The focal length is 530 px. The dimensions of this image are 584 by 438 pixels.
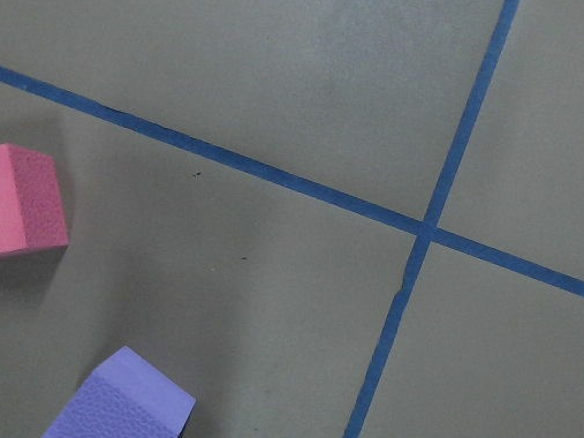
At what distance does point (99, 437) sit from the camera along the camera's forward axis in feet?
0.968

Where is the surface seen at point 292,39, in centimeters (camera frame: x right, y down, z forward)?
(0.0, -12.0, 35.6)

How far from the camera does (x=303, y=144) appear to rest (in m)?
0.355

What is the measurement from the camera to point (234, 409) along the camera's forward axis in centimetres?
35.4

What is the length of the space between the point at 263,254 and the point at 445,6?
0.677 feet

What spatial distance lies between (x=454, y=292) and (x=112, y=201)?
9.27 inches

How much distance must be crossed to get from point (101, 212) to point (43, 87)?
0.092m

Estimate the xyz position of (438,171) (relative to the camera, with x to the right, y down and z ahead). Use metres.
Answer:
(0.098, -0.032, 0.355)

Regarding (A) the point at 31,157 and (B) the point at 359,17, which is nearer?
(A) the point at 31,157

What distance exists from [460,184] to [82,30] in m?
0.272

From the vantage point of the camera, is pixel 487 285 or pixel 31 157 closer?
pixel 31 157

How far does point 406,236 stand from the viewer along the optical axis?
0.355 meters

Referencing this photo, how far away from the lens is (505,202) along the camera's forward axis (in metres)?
0.355

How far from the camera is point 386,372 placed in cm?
35.4

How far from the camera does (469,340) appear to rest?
1.162ft

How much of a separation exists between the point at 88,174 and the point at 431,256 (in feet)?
0.770

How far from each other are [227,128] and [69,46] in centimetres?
11.8

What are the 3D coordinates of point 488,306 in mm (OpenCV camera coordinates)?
(131, 58, 354)

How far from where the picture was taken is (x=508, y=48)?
356mm

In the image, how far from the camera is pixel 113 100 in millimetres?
355
